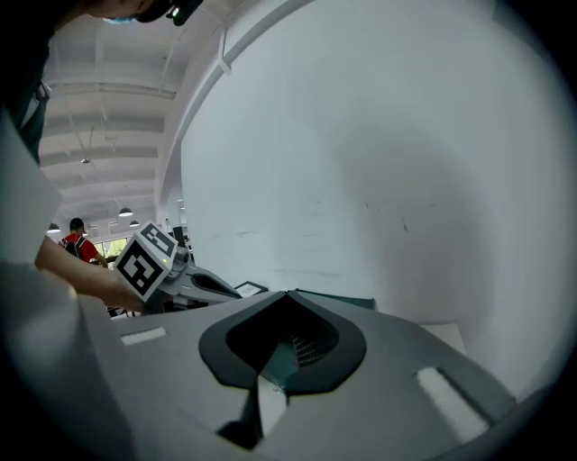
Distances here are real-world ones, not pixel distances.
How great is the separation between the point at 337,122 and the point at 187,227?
4.604ft

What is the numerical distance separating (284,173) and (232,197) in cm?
30.4

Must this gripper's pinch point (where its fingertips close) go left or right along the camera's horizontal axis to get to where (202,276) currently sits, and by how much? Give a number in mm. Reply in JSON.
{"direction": "left", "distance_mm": 140}

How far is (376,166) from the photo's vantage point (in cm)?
25.6

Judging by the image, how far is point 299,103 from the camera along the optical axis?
32.5 cm

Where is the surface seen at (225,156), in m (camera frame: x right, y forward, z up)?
(-0.305, 0.574, 0.340)

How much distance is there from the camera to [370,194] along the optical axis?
0.901 ft

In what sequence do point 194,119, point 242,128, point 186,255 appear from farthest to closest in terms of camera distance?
point 194,119
point 242,128
point 186,255

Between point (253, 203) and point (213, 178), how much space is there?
382 millimetres

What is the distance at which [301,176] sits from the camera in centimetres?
36.9

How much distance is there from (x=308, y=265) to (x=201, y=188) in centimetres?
84.0

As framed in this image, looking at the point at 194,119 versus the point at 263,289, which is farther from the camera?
the point at 194,119

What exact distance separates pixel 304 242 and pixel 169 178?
268.0cm

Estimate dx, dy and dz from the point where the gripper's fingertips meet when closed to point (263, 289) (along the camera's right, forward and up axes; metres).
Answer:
(-0.097, 0.404, -0.195)

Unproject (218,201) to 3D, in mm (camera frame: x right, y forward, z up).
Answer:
(-374, 665, 138)

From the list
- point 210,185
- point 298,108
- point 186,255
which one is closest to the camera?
point 186,255

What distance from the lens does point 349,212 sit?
31.0 cm

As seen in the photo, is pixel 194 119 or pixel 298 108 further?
pixel 194 119

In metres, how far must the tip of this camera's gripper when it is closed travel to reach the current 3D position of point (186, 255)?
0.17

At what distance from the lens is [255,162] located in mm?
466

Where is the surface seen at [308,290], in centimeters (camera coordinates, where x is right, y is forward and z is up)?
(6.0, 40.8, -20.1)

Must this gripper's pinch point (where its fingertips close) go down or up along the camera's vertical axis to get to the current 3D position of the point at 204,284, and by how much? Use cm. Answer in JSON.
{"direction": "down", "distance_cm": 4.4}

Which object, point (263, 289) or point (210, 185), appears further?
point (210, 185)

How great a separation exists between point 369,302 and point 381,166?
32.5cm

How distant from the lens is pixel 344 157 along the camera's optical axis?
293mm

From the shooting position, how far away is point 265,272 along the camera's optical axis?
51.9 cm

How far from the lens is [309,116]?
1.046 ft
